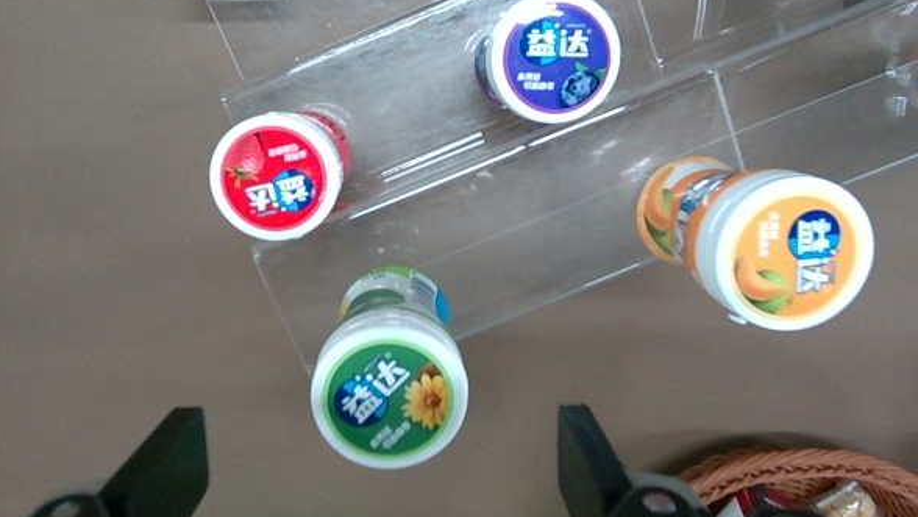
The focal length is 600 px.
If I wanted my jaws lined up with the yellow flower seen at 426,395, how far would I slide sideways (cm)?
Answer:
Right: 1.0 cm.
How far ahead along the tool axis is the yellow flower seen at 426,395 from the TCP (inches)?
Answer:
2.0 in.
